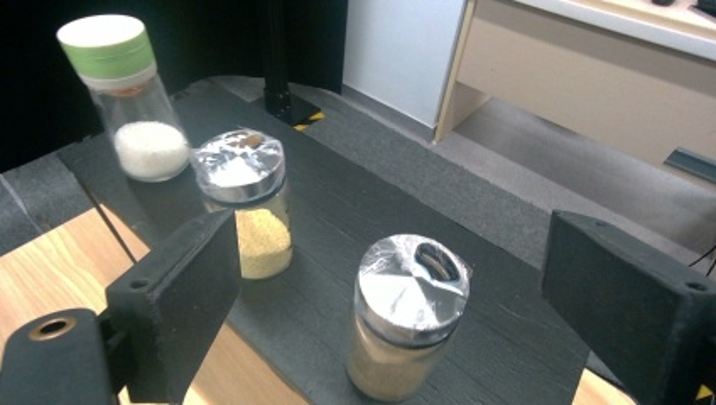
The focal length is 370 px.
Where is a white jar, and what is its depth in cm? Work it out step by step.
Position in the image: (127, 102)
Edges: (99, 111), (161, 80)
Size in the image = √((161 - 99)² + (111 - 80)²) = 69 px
Actual size ≈ 6.3 cm
Depth = focal length × actual size / size in the image = 370 × 6.3 / 69 = 33.8 cm
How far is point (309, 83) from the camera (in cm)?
215.7
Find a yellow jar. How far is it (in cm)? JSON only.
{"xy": [247, 206], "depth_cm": 25.4}
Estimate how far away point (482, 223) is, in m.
1.685
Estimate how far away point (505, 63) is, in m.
1.529
